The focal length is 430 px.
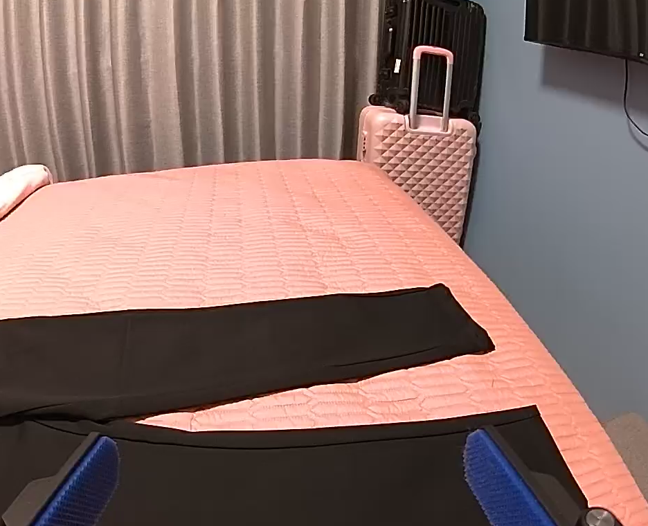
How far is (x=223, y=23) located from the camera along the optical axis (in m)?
1.455

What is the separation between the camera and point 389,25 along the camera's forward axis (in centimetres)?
137.1

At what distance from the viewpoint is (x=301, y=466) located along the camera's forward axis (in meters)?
0.379

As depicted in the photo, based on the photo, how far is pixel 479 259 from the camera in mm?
1547

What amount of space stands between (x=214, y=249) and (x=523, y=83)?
43.13 inches

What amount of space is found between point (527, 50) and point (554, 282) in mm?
732

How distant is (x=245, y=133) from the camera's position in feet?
5.573

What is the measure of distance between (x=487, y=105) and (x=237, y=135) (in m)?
1.003

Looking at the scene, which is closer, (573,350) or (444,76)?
(573,350)

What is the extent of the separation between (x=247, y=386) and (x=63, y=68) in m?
1.643

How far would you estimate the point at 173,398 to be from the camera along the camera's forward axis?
446 millimetres

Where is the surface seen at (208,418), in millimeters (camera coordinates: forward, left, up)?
(431, 127, -170)

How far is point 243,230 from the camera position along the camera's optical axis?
2.848 ft

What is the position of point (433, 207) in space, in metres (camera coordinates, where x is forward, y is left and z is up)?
(1.572, -0.417, 0.213)

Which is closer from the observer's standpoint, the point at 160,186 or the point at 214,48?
the point at 160,186

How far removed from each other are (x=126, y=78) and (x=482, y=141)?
1.372 meters

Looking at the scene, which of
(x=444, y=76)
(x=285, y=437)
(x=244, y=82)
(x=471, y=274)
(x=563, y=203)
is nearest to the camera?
(x=285, y=437)

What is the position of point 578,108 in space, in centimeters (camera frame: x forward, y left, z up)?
(95.4, -69.5, 43.5)

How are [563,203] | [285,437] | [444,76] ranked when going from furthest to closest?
[444,76] > [563,203] > [285,437]

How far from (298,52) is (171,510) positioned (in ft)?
5.325

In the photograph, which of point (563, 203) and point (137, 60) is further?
point (137, 60)

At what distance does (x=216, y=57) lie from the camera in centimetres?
149.4

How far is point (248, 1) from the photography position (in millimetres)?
1420
